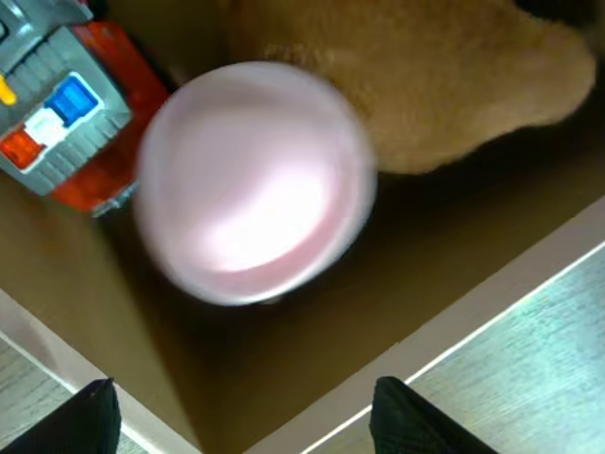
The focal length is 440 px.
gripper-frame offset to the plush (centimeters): right by 5.4, then up by 6.2, then forward by 5.2
